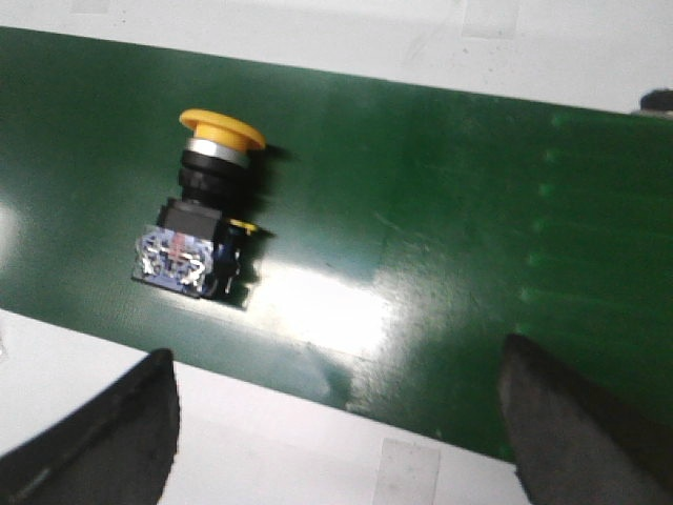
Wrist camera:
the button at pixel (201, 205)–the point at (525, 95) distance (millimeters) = 195
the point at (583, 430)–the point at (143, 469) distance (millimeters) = 75
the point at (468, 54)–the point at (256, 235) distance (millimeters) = 173
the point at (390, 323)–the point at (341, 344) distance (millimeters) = 23
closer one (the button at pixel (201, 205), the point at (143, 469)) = point at (143, 469)
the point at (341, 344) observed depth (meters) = 0.225
